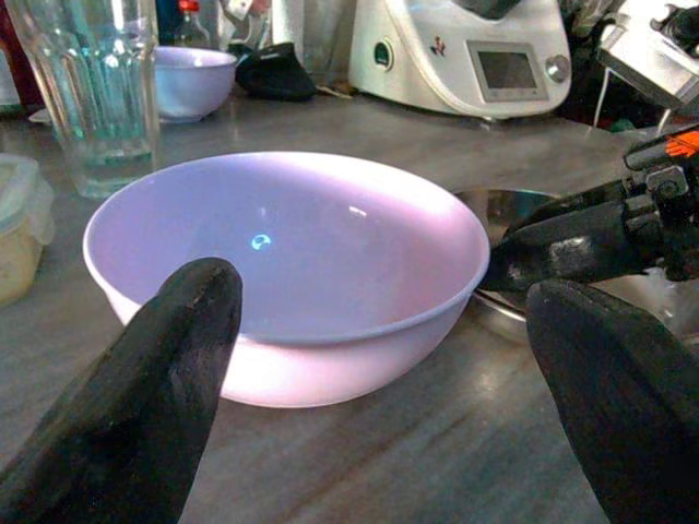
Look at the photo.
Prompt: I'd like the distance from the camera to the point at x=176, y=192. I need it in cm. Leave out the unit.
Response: 19.3

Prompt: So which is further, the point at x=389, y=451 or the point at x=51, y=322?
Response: point at x=51, y=322

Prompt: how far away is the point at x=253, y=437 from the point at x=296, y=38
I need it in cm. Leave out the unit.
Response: 58.7

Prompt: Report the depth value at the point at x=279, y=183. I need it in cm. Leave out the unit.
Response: 22.1

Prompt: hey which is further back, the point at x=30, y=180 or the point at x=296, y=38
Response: point at x=296, y=38

